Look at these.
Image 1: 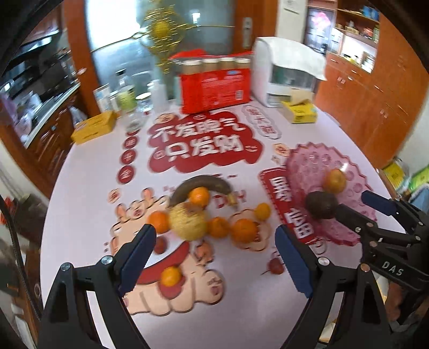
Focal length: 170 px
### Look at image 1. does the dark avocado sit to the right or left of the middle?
right

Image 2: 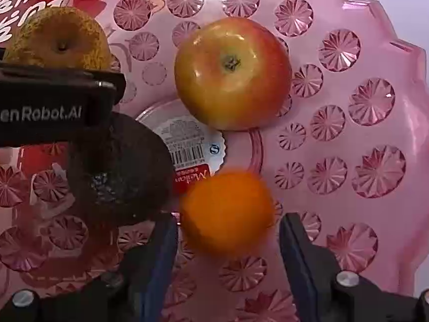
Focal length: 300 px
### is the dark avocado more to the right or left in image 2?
left

